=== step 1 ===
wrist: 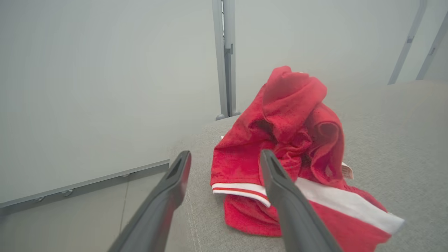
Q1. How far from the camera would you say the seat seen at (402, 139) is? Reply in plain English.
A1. 295 millimeters, roughly.

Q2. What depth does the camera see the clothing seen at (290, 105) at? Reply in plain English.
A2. I'd say 152 millimeters.

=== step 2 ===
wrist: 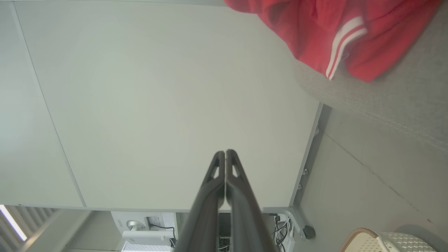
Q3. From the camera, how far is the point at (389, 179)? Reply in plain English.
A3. Somewhere near 503 millimeters.

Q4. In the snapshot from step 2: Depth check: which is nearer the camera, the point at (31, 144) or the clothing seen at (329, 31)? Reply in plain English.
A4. The clothing seen at (329, 31) is nearer.

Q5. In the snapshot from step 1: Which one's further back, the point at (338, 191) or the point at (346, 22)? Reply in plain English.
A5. The point at (346, 22), I'd say.

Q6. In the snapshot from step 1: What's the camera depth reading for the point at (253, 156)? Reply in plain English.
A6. The point at (253, 156) sits about 215 millimeters away.

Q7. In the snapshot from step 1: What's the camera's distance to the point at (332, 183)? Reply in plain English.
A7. Close to 151 millimeters.

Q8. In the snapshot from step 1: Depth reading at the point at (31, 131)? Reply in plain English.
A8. It's roughly 528 millimeters from the lens.

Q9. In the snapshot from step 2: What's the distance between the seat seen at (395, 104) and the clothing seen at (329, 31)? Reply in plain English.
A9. Best guess: 103 millimeters.

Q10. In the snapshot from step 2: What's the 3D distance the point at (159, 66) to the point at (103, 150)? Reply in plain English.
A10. Roughly 481 millimeters in a straight line.

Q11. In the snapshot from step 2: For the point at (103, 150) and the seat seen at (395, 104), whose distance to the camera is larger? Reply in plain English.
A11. I'd go with the point at (103, 150).

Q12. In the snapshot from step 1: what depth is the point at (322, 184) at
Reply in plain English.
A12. That's 155 millimeters.

